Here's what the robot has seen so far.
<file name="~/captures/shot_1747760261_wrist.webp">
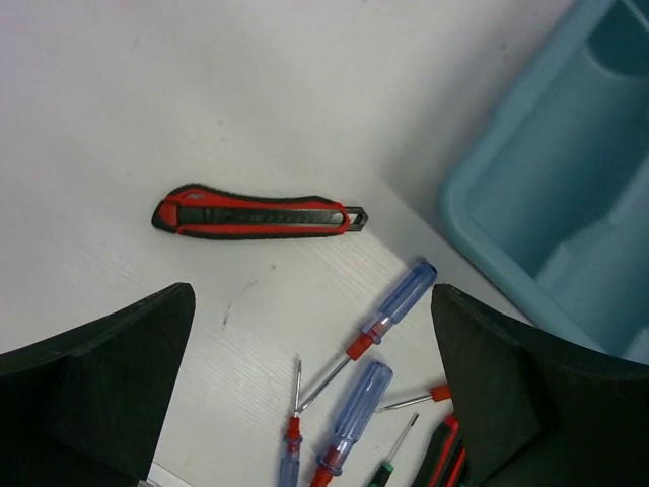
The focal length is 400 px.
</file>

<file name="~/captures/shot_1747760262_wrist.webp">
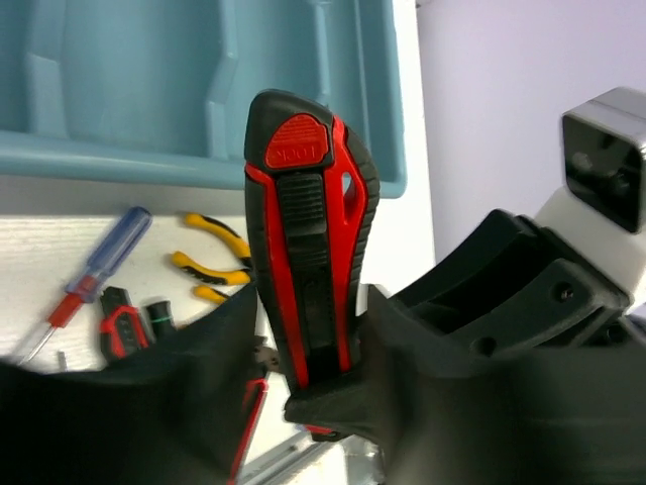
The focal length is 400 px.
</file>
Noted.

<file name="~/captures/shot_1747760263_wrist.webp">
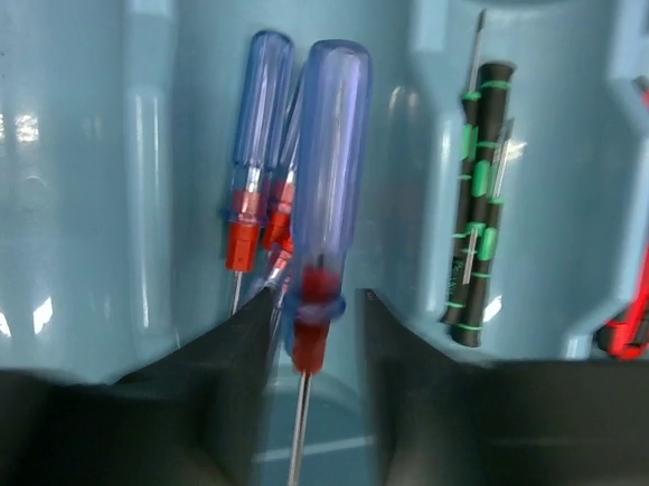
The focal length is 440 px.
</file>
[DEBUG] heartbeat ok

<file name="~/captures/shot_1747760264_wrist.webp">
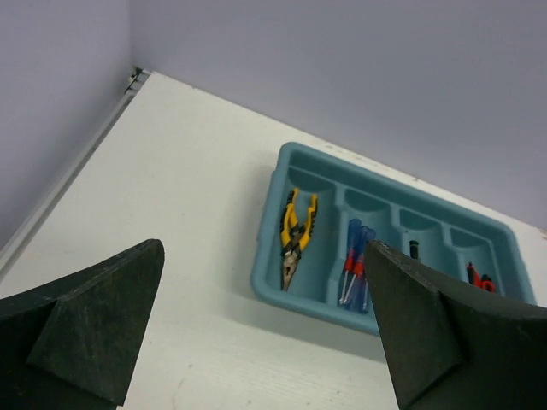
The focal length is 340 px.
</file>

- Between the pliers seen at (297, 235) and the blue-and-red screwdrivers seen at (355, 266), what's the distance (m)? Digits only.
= 0.112
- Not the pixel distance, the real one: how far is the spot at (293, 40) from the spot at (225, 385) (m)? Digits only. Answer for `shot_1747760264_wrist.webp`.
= 0.564
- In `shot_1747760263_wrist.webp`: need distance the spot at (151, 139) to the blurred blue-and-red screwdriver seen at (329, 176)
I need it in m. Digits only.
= 0.074
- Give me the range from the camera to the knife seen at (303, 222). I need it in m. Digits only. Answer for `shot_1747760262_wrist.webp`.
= 0.112
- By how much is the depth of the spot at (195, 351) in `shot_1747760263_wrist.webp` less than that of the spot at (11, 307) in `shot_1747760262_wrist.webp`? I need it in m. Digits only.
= 0.160
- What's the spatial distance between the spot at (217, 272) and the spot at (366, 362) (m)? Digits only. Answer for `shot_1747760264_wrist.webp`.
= 0.270
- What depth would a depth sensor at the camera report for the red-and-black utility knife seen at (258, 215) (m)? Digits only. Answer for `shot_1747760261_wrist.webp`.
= 0.295
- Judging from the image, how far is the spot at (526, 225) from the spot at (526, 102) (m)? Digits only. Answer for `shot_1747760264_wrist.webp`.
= 0.360
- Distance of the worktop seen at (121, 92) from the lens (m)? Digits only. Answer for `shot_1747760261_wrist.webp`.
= 0.283
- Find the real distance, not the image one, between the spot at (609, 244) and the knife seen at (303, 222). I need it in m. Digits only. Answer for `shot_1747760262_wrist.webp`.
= 0.124
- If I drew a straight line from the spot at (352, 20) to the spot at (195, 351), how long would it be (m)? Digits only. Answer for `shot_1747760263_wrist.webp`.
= 0.193
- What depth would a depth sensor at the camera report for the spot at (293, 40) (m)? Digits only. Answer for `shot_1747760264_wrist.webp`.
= 0.590
